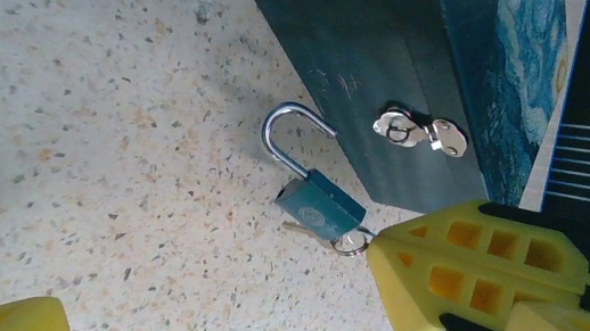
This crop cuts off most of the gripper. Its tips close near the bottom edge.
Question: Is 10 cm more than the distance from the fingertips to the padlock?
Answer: Yes

